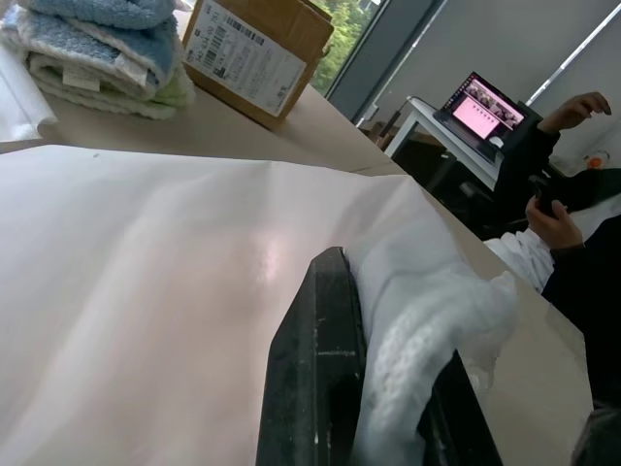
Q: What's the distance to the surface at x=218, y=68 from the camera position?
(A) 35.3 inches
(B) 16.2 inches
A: B
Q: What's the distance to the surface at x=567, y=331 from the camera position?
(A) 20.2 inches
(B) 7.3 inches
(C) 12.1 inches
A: A
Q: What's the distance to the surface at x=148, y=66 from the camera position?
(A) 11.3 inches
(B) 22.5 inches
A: A
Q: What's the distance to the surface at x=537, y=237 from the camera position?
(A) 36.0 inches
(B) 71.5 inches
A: A
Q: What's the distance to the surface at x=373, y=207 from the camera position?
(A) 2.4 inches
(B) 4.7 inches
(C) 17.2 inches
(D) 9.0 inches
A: B
